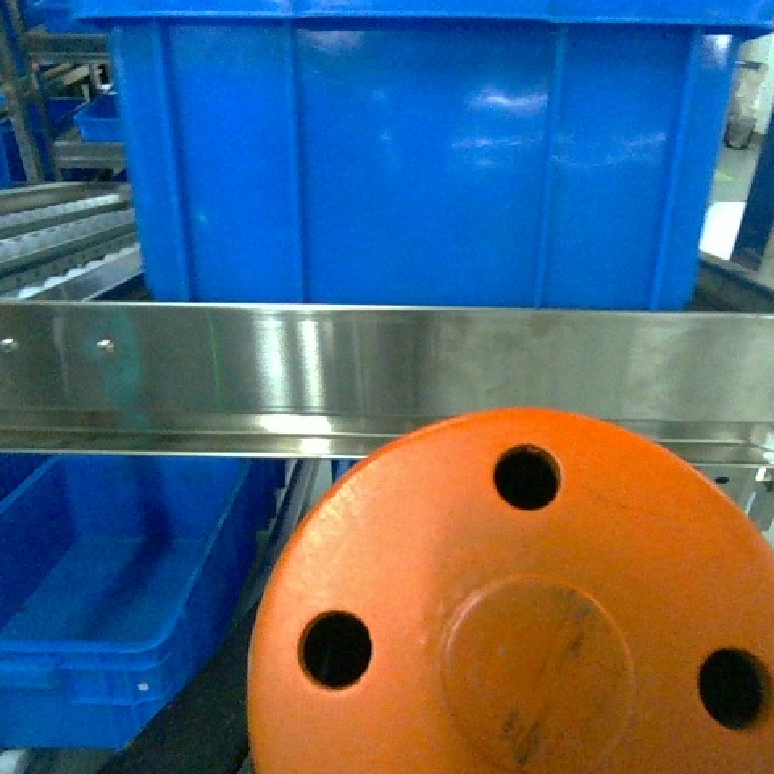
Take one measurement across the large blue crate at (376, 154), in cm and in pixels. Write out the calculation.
Physical size ~ 31.4 cm
Opposite edges: (128, 154), (716, 154)
Size in pixels = 716 - 128 = 588 px
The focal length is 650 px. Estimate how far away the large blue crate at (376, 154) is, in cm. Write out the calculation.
Depth = focal length * physical size / size in pixels = 650 * 31.4 / 588 = 34.7 cm
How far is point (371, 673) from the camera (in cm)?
7.0
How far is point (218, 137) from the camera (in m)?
0.338
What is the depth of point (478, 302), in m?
0.376
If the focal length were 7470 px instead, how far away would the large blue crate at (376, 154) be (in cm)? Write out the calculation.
Depth = focal length * physical size / size in pixels = 7470 * 31.4 / 588 = 398.9 cm
